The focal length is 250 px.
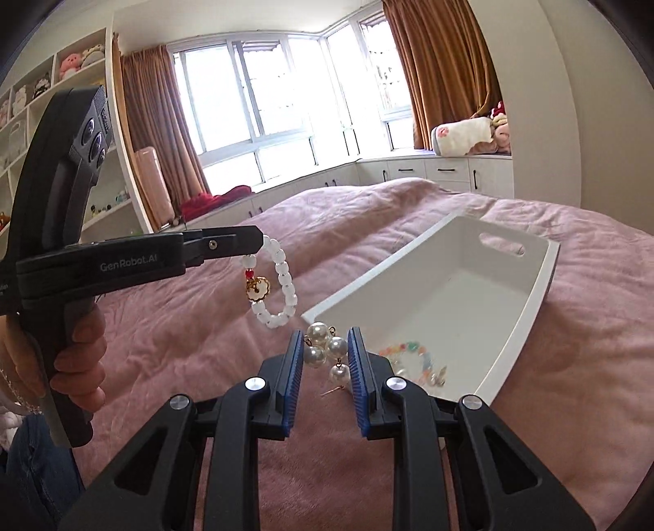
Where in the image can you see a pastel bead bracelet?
(407, 349)

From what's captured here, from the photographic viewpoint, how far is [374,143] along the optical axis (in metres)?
2.572

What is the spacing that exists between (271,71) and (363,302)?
2.842 metres

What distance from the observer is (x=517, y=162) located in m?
0.855

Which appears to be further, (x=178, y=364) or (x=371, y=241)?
(x=371, y=241)

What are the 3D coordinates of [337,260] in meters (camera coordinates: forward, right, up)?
(0.492, 0.019, 0.022)

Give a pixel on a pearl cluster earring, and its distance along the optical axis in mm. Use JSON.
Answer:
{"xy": [327, 347], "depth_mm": 120}

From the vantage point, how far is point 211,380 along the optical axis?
0.976 feet

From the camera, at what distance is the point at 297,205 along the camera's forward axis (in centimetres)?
108.1

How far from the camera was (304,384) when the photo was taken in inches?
10.97

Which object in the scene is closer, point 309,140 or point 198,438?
point 198,438

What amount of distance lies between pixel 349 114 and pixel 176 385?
3.114m

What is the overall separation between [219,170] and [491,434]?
240.9 centimetres

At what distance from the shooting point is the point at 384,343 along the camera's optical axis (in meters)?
0.308

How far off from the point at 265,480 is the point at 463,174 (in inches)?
70.22

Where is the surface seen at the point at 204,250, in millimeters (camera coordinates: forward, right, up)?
(123, -66, 11)

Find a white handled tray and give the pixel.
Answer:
[531, 286]

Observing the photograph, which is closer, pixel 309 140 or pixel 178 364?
pixel 178 364

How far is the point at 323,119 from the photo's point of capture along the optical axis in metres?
2.505

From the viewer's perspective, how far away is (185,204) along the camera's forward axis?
5.200 feet
